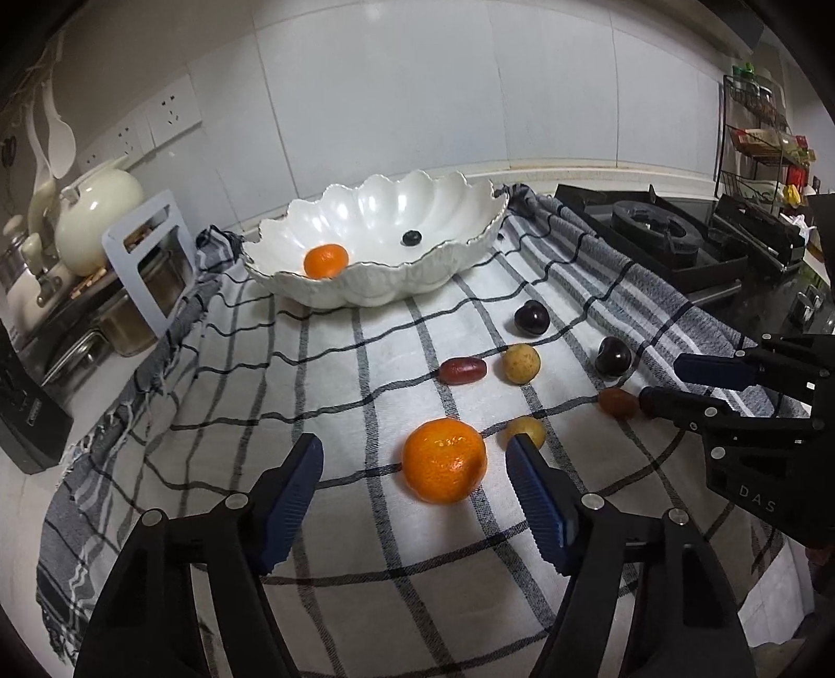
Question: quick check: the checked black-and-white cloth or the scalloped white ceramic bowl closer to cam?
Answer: The checked black-and-white cloth, I think.

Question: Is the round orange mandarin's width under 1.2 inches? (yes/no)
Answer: no

